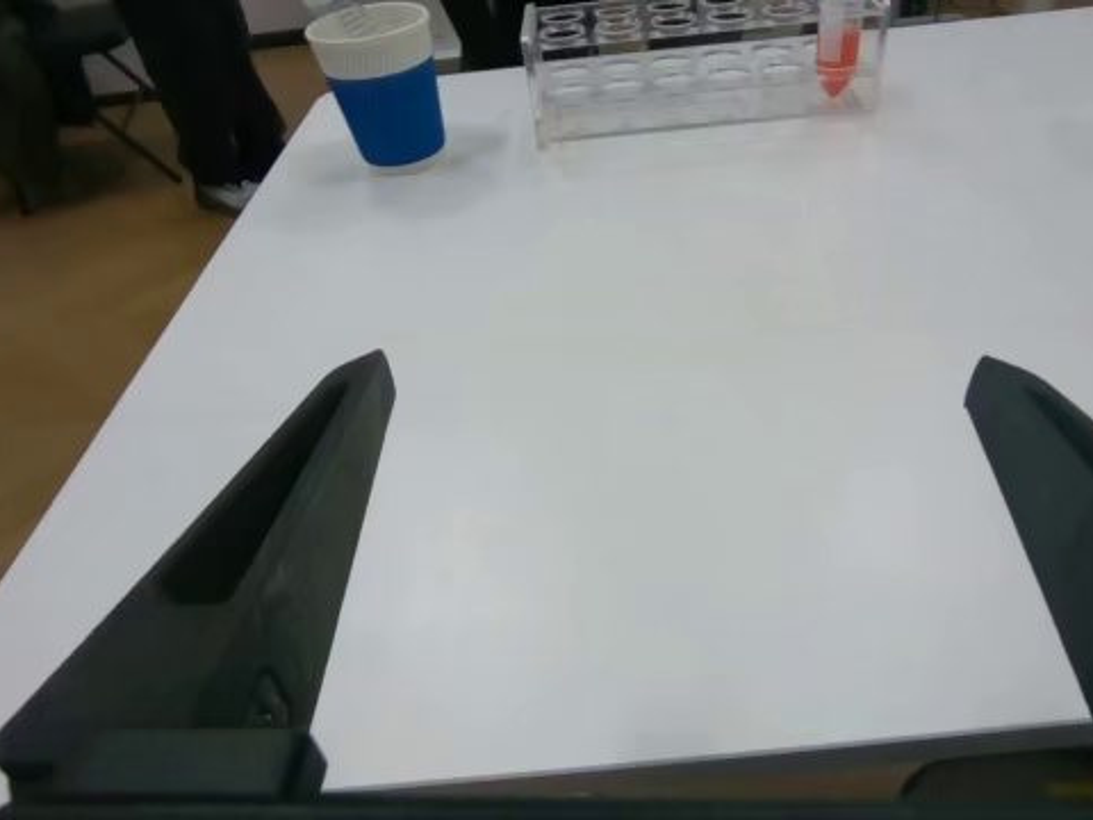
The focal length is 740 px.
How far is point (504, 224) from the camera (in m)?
0.44
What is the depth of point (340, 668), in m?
0.24
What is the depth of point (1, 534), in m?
1.24
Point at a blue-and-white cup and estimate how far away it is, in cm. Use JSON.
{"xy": [379, 69], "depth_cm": 44.5}
